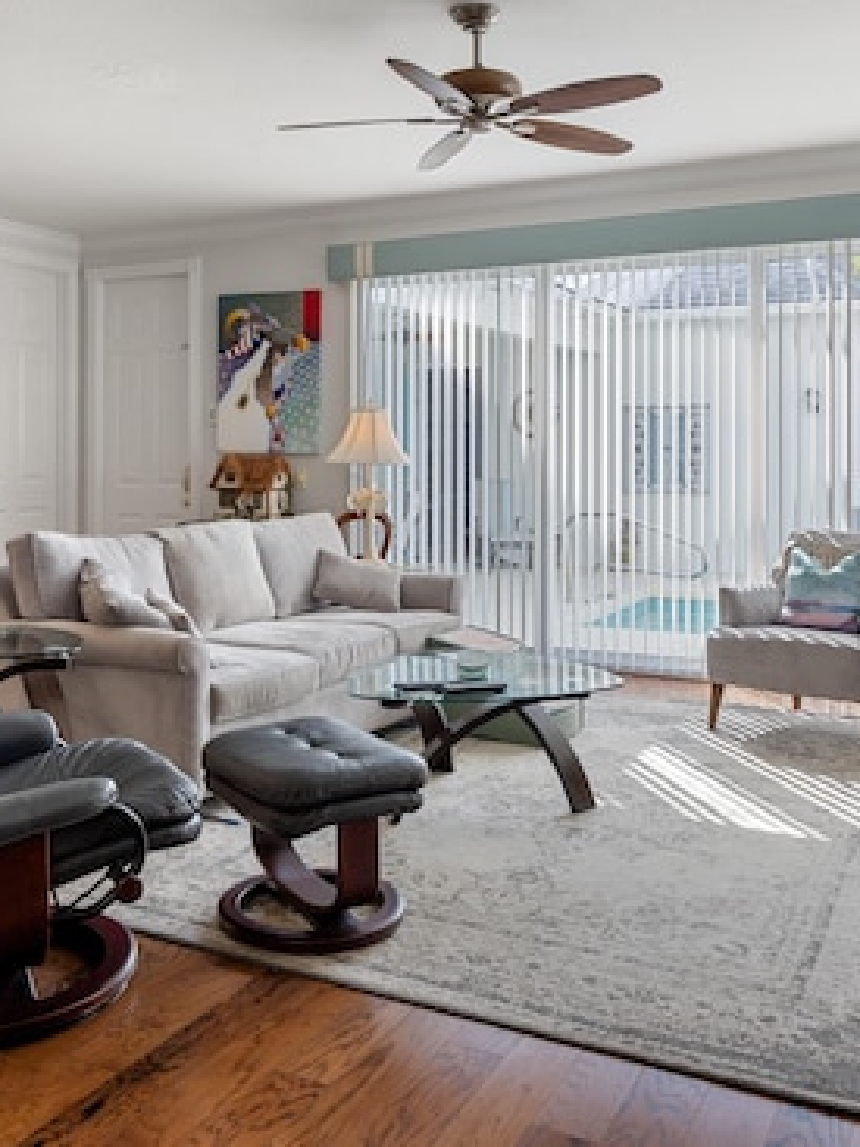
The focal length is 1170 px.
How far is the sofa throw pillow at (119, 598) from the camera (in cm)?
404.7
